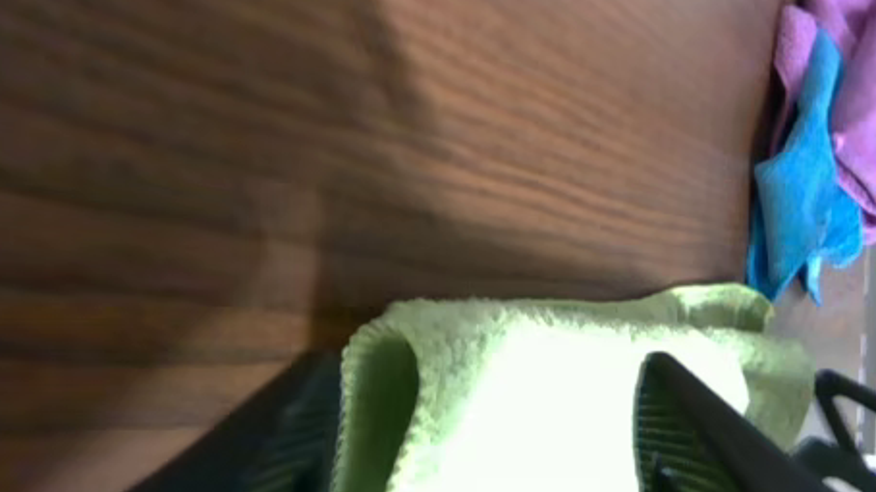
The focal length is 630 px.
How big is the sideways gap from the hand to the blue cloth at (x=805, y=211), and which way in cm?
Right by 18 centimeters
How far in front of the tool tip does the blue cloth at (x=805, y=211) sit along the gripper's axis, ignoring sideways offset in cm?
23 centimeters
